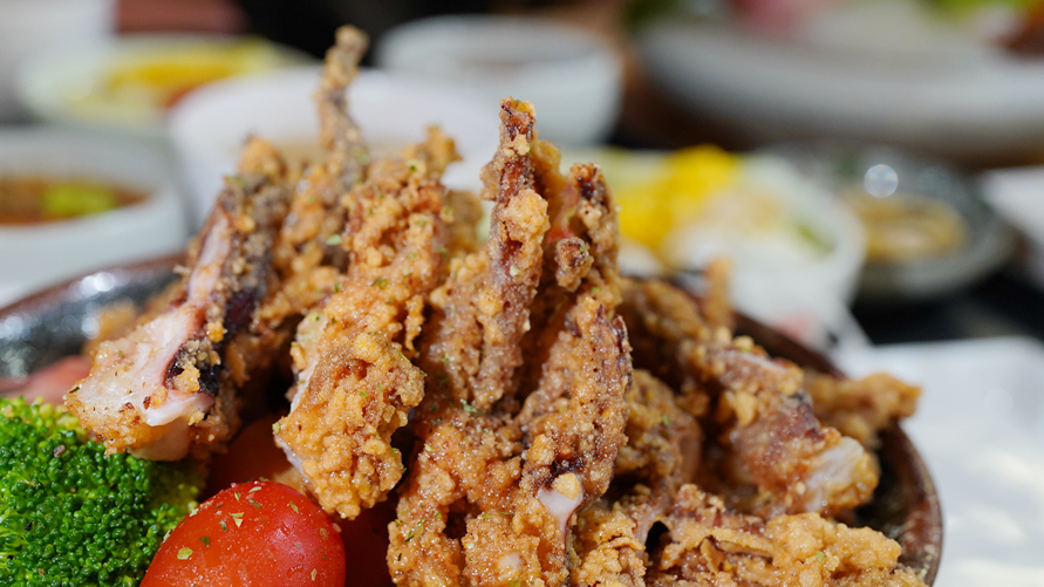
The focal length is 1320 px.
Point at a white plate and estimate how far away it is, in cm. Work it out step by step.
Position in the image: (97, 62)
Edges: (18, 96), (306, 55)
Span in pixels = √((306 - 18)² + (96 - 55)²) = 291 px
Actual span ≈ 11.8 cm
Depth = focal length · actual span / span in pixels = 1320 · 11.8 / 291 = 53.5 cm
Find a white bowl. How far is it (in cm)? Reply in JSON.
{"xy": [7, 247], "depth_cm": 38.4}
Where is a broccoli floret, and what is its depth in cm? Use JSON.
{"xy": [45, 536], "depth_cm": 19.9}
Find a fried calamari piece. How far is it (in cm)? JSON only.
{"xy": [498, 437], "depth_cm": 20.3}
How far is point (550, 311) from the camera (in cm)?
21.5
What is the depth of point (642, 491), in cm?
21.0
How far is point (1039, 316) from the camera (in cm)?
43.8
